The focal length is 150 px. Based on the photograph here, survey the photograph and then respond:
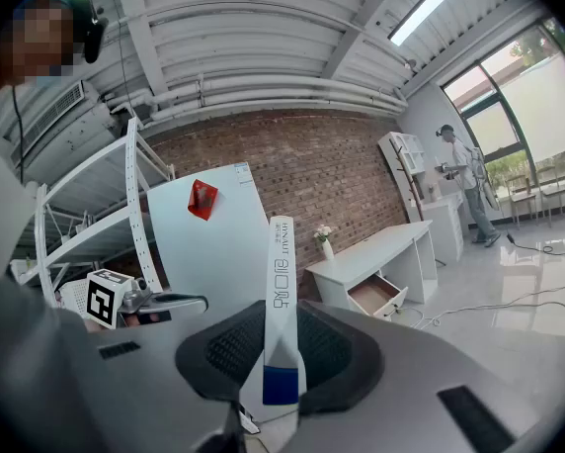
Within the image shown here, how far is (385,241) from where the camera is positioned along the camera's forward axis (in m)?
1.168

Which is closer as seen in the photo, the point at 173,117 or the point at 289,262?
the point at 289,262

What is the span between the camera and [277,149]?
1449 mm

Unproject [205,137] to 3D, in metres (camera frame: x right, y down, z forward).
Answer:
(-0.757, -0.882, 1.281)

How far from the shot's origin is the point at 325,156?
1594 mm

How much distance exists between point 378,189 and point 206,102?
7.174 feet

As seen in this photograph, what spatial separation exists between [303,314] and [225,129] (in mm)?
1752

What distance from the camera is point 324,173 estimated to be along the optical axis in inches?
61.07

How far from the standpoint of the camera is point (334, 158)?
162.5cm

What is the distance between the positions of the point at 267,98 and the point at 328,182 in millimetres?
1131

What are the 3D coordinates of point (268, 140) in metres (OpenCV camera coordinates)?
(-0.149, -0.887, 1.440)

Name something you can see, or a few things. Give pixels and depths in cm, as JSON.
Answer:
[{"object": "drawer", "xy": [376, 294], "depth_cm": 87.7}, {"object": "box", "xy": [281, 288], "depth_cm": 10.6}]

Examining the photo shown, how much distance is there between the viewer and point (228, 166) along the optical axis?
26.75 inches

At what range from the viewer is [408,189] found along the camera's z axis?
1.661 metres

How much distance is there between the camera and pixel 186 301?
21.1 centimetres

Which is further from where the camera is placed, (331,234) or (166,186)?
(331,234)

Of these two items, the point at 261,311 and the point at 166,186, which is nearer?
the point at 261,311

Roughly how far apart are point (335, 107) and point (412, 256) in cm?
216.2
